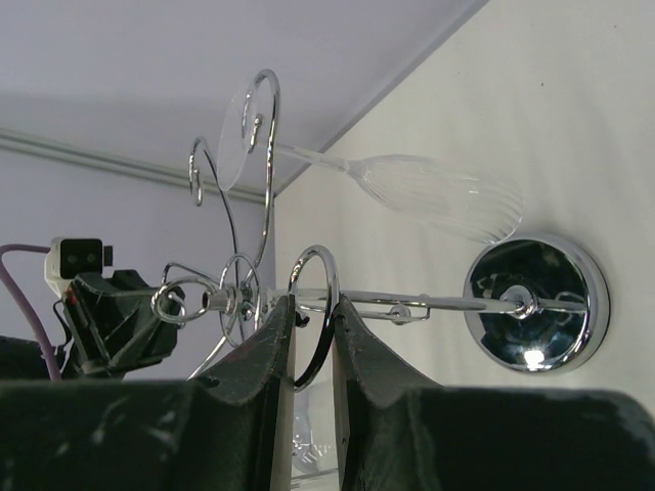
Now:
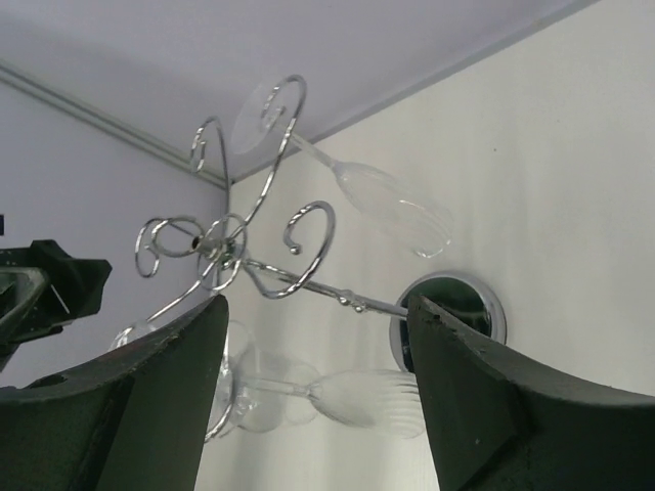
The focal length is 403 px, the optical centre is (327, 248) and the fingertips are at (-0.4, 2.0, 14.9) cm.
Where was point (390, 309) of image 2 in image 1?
[457, 305]
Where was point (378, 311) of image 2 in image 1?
[446, 309]
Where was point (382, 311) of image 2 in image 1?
[450, 308]
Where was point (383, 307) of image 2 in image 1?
[449, 304]
